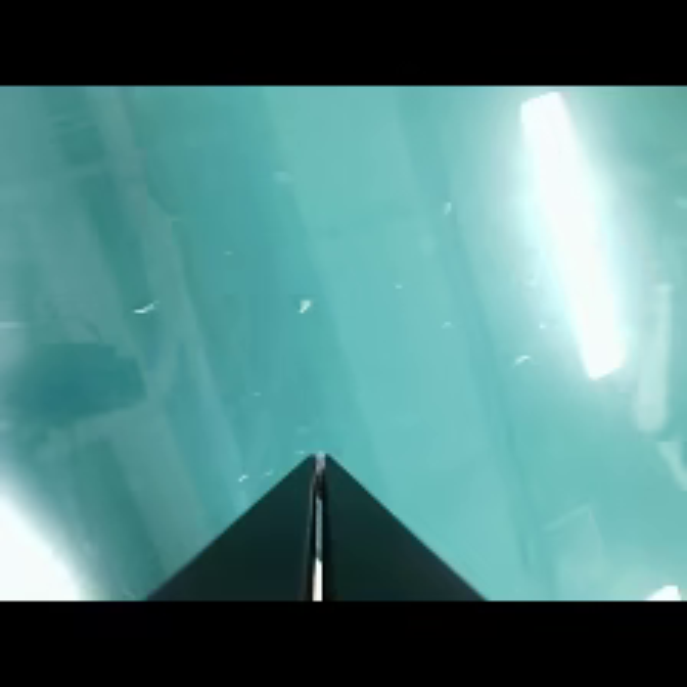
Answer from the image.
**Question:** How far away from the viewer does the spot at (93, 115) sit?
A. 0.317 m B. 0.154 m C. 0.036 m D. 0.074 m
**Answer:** A

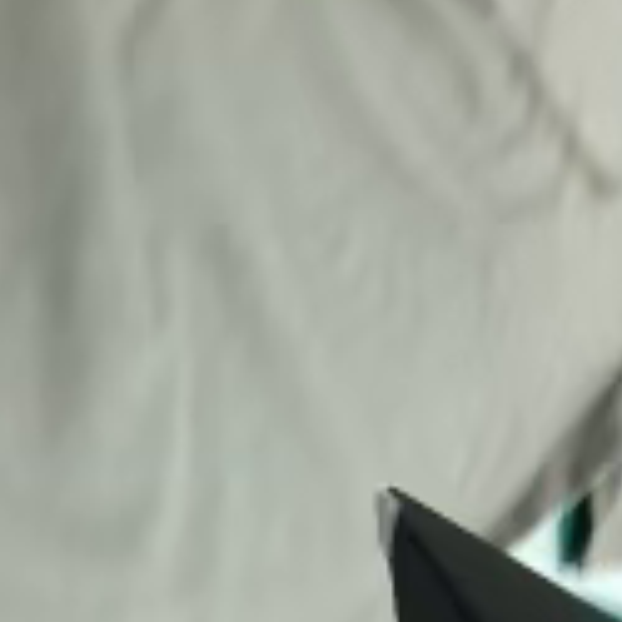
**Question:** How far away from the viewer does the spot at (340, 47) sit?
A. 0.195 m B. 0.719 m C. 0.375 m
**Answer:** C

